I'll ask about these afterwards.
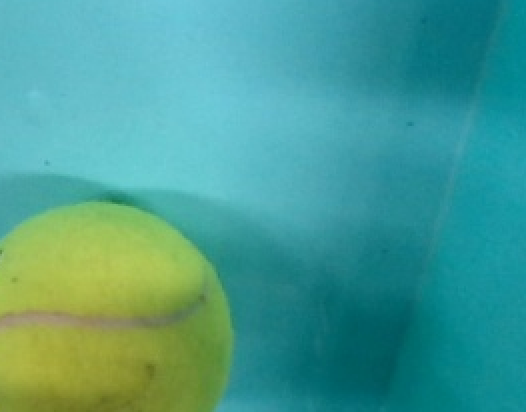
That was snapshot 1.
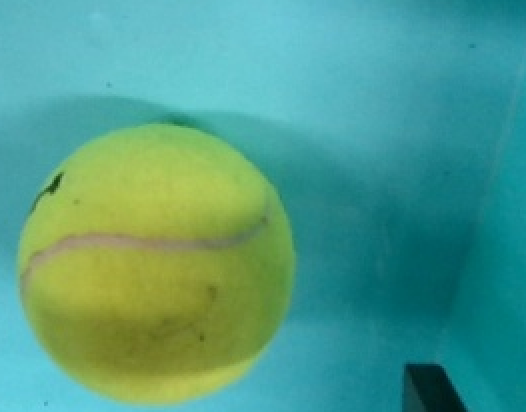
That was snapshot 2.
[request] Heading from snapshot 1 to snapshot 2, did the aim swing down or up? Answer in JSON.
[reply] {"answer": "down"}
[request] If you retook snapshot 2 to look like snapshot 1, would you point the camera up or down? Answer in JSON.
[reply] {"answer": "up"}
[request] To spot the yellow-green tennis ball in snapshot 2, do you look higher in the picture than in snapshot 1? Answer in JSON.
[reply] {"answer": "yes"}
